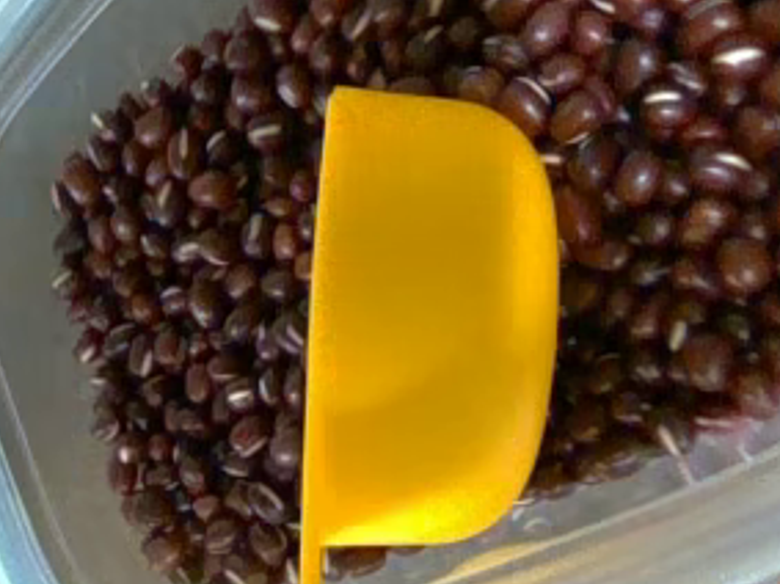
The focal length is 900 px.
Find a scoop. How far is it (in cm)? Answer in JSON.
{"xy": [431, 351], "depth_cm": 9.7}
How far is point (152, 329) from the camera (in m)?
0.163
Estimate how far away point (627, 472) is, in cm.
12.8
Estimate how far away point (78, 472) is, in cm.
16.3
